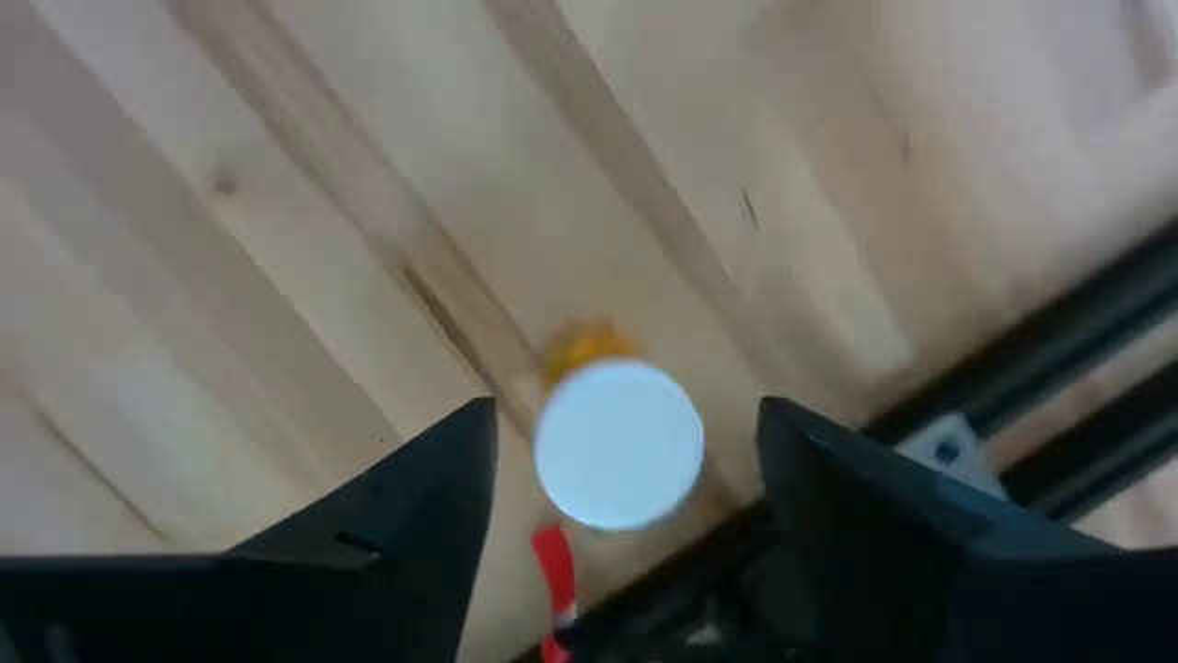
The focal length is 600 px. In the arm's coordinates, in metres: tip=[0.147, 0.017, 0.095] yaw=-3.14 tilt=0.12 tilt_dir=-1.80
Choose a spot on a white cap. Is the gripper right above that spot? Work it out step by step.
White cap: at (619, 442)
Where the gripper would land: (624, 367)
Offset right in the image ≈ -0.001 m
Offset up in the image ≈ -0.020 m
Image right, in the arm's axes = (cos(yaw), sin(yaw)) = (cos(-3.14), sin(-3.14)) = (-1.000, -0.002)
Image up, in the arm's axes = (-sin(yaw), cos(yaw)) = (0.002, -1.000)
Move = offset right × image right + offset up × image up = -0.001 × (-1.000, -0.002) + (-0.020) × (0.002, -1.000) = (0.001, 0.020) m
New position = tip + move = (0.147, 0.017) + (0.001, 0.020) = (0.148, 0.037) m
Length of the move = √(0.001² + 0.020²) = 0.02002 m
Lined up (within 0.02 m)? 0.02002 ≥ 0.02, so no
